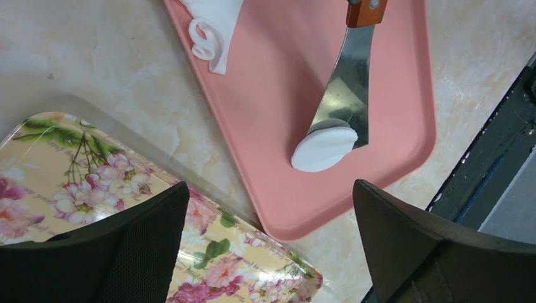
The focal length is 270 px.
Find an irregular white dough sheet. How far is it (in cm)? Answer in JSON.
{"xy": [326, 144], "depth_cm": 23.9}
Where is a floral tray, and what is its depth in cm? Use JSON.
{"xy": [75, 177], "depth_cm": 19.1}
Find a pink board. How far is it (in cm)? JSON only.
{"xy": [263, 98], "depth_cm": 23.0}
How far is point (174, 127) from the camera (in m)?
0.211
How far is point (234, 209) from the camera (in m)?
0.250
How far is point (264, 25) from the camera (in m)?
0.214
